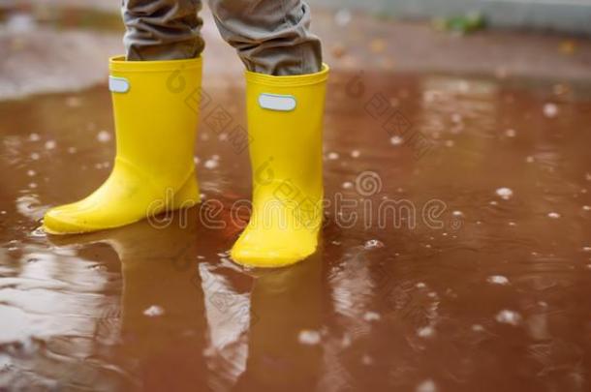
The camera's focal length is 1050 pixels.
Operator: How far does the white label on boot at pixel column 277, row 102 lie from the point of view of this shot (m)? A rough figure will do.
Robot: Maybe 1.20 metres.
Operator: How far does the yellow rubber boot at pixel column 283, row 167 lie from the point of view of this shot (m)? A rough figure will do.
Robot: Maybe 1.23 metres.
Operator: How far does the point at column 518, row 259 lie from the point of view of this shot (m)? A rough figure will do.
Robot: Maybe 1.22 metres.
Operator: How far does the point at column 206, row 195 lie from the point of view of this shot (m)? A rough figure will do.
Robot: Maybe 1.44 metres.
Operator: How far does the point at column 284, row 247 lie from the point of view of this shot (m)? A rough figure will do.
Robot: Maybe 1.20 metres.
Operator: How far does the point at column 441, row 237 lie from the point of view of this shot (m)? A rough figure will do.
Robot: Maybe 1.28 metres.
